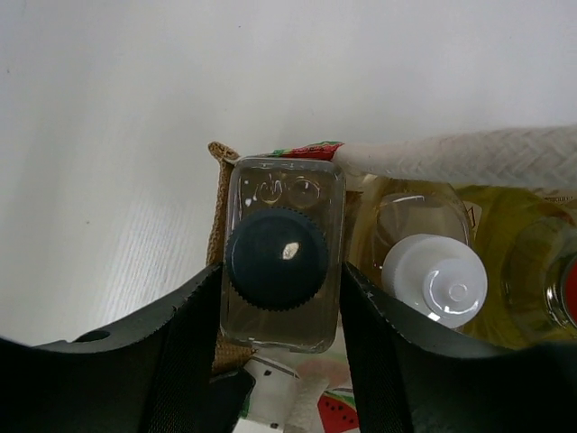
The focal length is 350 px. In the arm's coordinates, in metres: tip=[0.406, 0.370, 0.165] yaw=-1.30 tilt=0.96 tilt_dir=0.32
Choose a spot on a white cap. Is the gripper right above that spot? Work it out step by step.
White cap: at (435, 274)
Spot straight below the gripper: (279, 267)
Offset right in the picture ≈ 0.051 m
Offset up in the picture ≈ -0.001 m
Picture right, in the arm's axes = (cos(yaw), sin(yaw)) = (cos(-1.30), sin(-1.30)) = (0.267, -0.964)
Picture up, in the arm's axes = (-sin(yaw), cos(yaw)) = (0.964, 0.267)
Move = offset right × picture right + offset up × picture up = 0.051 × (0.267, -0.964) + (-0.001) × (0.964, 0.267) = (0.013, -0.049) m
Goal = tip + move = (0.406, 0.370) + (0.013, -0.049) = (0.419, 0.321) m
Length of the move = √(0.013² + (-0.049)²) = 0.051 m
Lined up (within 0.02 m)? 0.051 ≥ 0.02, so no
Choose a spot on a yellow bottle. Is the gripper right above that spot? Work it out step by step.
Yellow bottle: at (526, 234)
Spot straight below the gripper: (279, 267)
Offset right in the picture ≈ 0.094 m
Offset up in the picture ≈ 0.013 m
Picture right, in the arm's axes = (cos(yaw), sin(yaw)) = (cos(-1.30), sin(-1.30)) = (0.267, -0.964)
Picture up, in the arm's axes = (-sin(yaw), cos(yaw)) = (0.964, 0.267)
Move = offset right × picture right + offset up × picture up = 0.094 × (0.267, -0.964) + 0.013 × (0.964, 0.267) = (0.038, -0.087) m
Goal = tip + move = (0.406, 0.370) + (0.038, -0.087) = (0.444, 0.283) m
Length of the move = √(0.038² + (-0.087)²) = 0.095 m
Lined up (within 0.02 m)? 0.095 ≥ 0.02, so no
